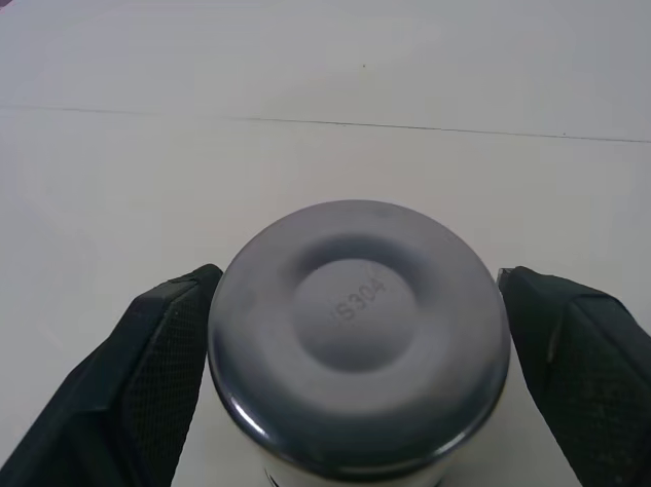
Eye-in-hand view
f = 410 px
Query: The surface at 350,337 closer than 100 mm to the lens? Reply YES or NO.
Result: YES
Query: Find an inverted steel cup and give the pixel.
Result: 358,337
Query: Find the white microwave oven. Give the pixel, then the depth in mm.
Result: I don't see a white microwave oven.
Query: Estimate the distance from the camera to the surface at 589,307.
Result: Around 66 mm.
